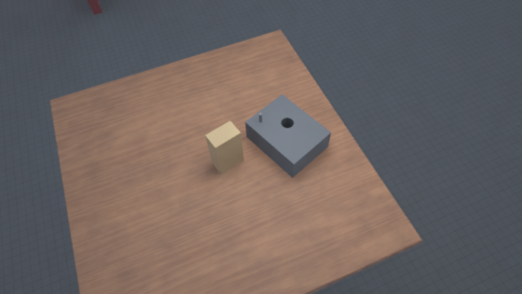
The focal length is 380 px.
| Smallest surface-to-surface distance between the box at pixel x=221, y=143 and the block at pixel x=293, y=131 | 50 mm |
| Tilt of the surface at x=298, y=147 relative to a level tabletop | 0° |
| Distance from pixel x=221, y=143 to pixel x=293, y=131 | 197 mm |
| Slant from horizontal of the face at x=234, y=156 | 90° |
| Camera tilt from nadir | 33° |
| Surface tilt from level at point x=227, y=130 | 0° |
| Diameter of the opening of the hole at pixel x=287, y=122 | 33 mm |
